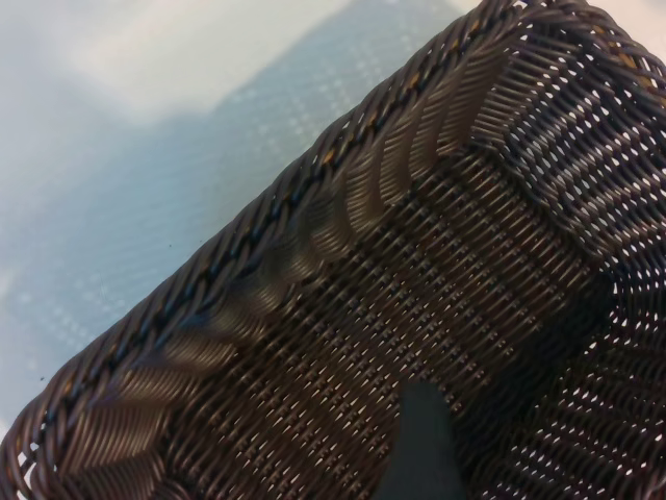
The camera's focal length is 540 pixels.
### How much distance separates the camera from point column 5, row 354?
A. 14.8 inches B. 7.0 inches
B.

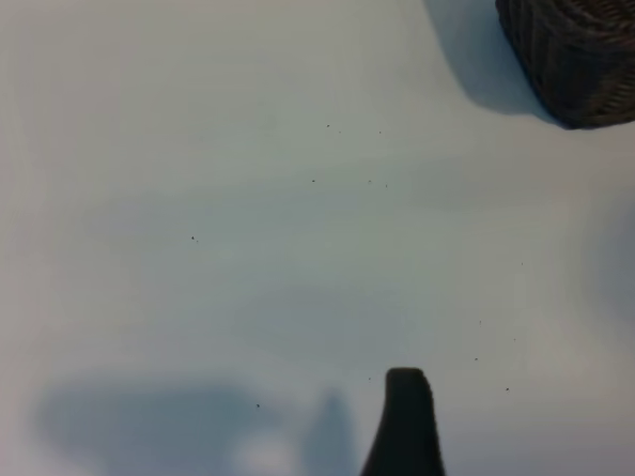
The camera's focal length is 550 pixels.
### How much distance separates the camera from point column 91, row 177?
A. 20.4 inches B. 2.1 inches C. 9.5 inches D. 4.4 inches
C.

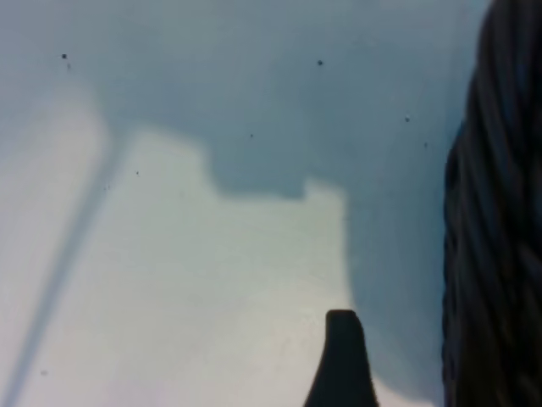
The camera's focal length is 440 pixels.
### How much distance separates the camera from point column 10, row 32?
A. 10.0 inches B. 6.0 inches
B.

